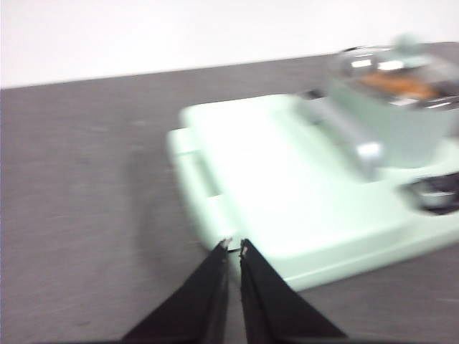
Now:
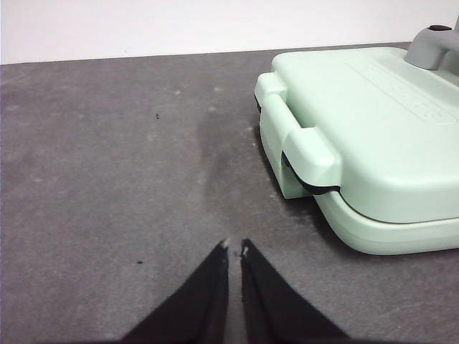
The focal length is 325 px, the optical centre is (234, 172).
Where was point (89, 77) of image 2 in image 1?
[4, 114]
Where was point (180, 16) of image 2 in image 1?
[94, 42]
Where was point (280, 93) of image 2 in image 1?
[190, 154]
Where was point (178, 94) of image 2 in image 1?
[101, 131]
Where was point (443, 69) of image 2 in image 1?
[319, 125]
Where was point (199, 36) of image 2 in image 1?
[115, 60]
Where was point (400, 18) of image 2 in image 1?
[301, 36]
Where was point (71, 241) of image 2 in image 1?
[20, 312]
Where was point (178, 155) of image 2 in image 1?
[107, 206]
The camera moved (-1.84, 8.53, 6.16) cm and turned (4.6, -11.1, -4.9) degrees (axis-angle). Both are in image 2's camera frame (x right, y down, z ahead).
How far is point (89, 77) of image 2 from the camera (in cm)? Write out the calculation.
Match in image 1: (4, 114)
Lens distortion: small
Corrected for the turn = (4, 114) rotated by (-4.6, 11.1, 4.9) degrees = (94, 131)
Disparity in y = 131 - 77 = 54 px
Pixels from centre = 131 - 172 = -41 px
Depth = (focal length × move down - pixels from centre × move ahead) / disparity = (325 × 8.53 - (-41) × 6.16) / 54 = (2772.25 - (-252.56)) / 54 = 3024.81 / 54 = 56.0 cm
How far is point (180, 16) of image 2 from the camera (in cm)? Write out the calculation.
Match in image 1: (94, 42)
Lens distortion: small
Corrected for the turn = (94, 42) rotated by (-4.6, 11.1, 4.9) degrees = (176, 70)
Disparity in y = 70 - 16 = 54 px
Pixels from centre = 70 - 172 = -102 px
Depth = (focal length × move down - pixels from centre × move ahead) / disparity = (325 × 8.53 - (-102) × 6.16) / 54 = (2772.25 - (-628.32)) / 54 = 3400.57 / 54 = 63.0 cm
